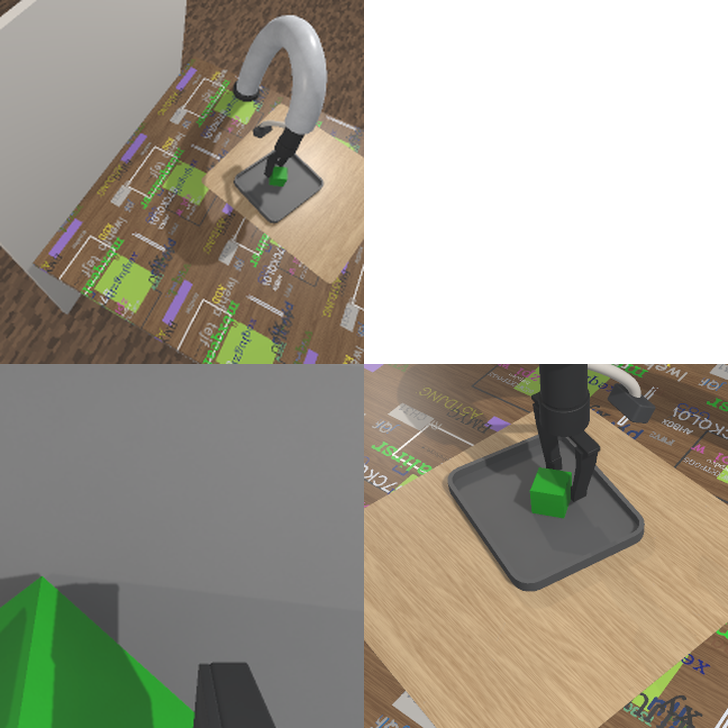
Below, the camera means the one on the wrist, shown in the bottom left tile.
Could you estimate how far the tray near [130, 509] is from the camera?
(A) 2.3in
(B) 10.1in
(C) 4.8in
C
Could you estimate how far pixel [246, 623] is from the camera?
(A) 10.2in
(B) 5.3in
B
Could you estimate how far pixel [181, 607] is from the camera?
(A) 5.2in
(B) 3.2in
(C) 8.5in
A
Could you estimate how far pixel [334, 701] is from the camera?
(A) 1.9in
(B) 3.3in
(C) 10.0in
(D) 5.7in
D
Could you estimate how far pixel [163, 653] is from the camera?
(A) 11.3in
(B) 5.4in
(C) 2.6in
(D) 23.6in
B
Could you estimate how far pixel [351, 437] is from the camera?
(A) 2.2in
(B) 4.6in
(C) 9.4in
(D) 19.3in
B
